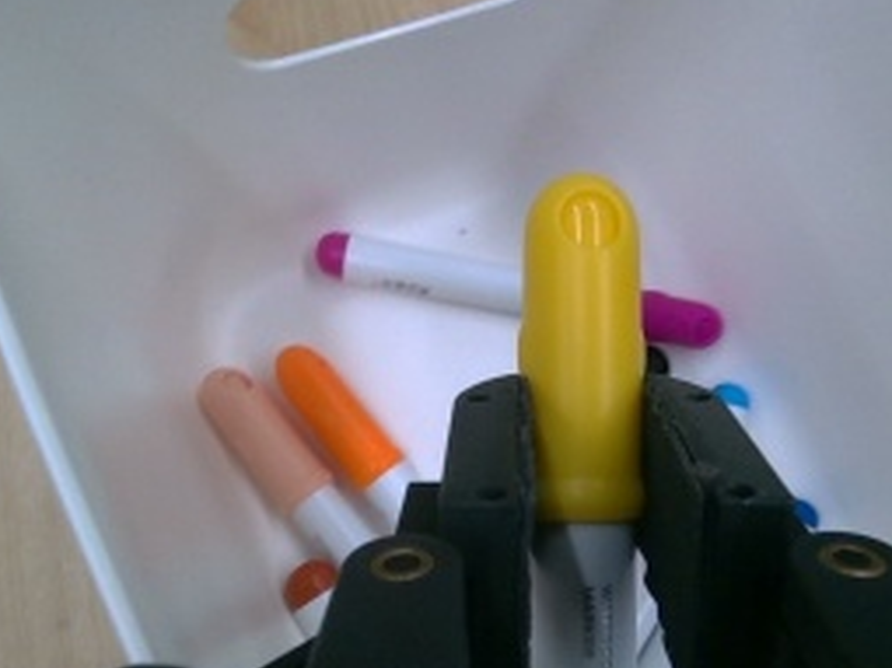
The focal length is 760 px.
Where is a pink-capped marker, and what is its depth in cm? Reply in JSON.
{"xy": [288, 470], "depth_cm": 21.6}
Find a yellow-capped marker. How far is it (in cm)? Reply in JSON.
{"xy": [578, 274], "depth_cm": 11.4}
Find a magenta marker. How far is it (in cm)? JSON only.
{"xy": [365, 260], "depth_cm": 23.7}
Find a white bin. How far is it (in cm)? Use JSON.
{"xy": [851, 127], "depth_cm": 19.0}
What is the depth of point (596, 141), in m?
0.259
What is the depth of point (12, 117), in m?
0.121
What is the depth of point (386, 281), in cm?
24.2
